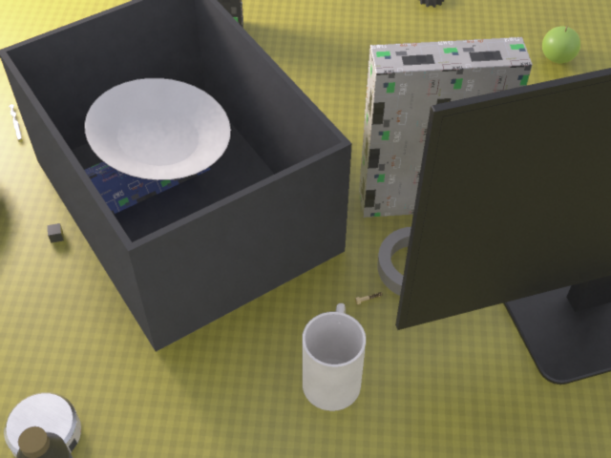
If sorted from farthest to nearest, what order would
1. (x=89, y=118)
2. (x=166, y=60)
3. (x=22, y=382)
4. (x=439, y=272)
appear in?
(x=166, y=60)
(x=89, y=118)
(x=22, y=382)
(x=439, y=272)

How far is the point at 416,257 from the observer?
35.54 inches

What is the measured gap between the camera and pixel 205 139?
118.6 cm

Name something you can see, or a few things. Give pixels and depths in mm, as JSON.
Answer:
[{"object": "mug", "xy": [332, 347], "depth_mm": 1078}, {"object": "can", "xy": [43, 415], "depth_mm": 1017}]

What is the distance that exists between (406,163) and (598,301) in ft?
1.03

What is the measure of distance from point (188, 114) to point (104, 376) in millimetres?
385

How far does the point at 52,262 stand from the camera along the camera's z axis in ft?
3.93

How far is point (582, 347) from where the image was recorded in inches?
43.49

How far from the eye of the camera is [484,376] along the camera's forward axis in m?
1.09

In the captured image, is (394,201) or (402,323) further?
(394,201)

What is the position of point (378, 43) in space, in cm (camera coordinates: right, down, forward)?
(12.8, -32.4, 149.2)

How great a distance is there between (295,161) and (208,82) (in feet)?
0.87

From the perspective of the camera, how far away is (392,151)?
1.14m

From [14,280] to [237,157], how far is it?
1.226 feet

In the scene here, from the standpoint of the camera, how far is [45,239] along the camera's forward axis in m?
1.23

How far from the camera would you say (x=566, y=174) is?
2.833 feet

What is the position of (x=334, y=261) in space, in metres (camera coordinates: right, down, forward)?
(0.041, 0.046, 1.201)

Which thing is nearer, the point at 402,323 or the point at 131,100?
the point at 402,323
